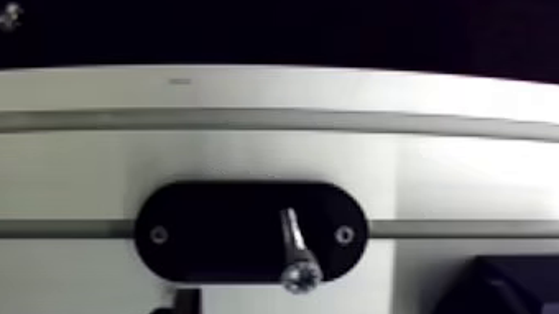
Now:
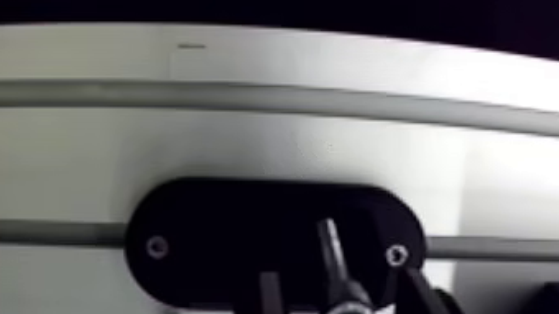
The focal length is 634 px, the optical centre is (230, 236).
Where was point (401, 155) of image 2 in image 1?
[349, 157]
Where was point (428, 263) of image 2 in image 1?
[371, 241]
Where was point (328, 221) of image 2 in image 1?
[288, 210]
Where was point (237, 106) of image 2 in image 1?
[218, 125]
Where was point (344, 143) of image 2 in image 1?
[303, 150]
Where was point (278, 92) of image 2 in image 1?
[249, 114]
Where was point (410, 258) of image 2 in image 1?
[355, 237]
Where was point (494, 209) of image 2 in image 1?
[426, 197]
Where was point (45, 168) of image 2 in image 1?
[70, 178]
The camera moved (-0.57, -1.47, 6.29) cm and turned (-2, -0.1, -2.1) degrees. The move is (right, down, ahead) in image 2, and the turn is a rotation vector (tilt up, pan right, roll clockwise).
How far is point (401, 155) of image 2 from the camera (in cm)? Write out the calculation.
Same point in image 1: (349, 157)
Lens distortion: too large to triangulate
Estimated depth ~ 21.5 cm
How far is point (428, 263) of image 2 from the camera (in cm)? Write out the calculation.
Same point in image 1: (371, 241)
Lens distortion: too large to triangulate
Estimated depth ~ 22.7 cm
